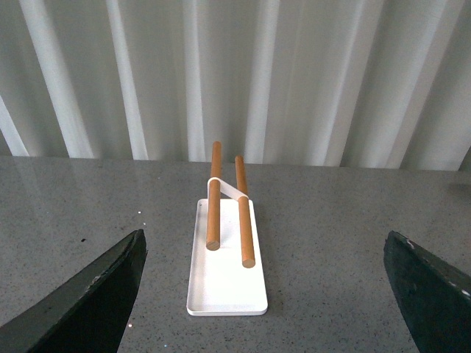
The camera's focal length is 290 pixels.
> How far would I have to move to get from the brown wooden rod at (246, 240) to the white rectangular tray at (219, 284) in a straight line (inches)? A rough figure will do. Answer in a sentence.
The brown wooden rod at (246, 240) and the white rectangular tray at (219, 284) sit about 5 inches from each other.
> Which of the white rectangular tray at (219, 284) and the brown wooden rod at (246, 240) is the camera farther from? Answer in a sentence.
Of the white rectangular tray at (219, 284) and the brown wooden rod at (246, 240), the one with the larger depth is the white rectangular tray.
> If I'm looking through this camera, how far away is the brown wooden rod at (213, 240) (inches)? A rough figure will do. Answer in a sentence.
The range from the camera to the brown wooden rod at (213, 240) is 12 inches.
